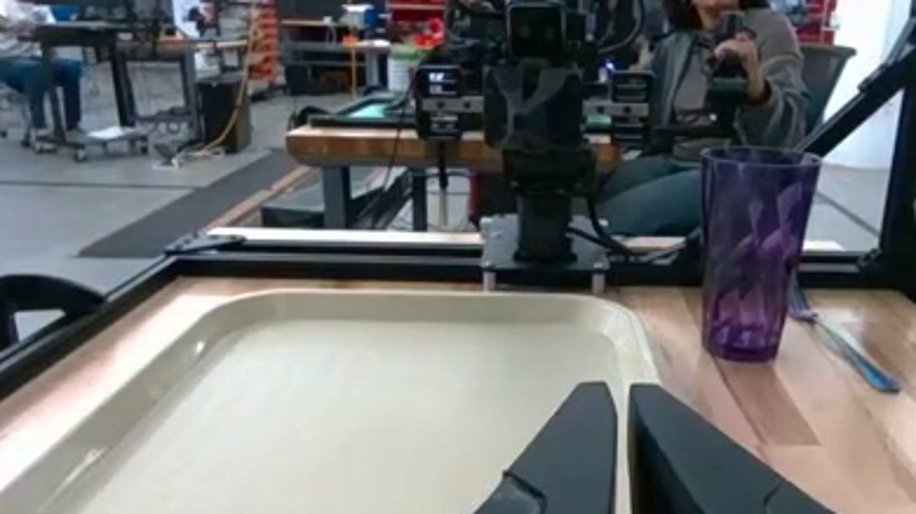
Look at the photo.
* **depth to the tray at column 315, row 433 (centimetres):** 47.6
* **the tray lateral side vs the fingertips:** left
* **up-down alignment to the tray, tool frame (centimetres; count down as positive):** 19.1
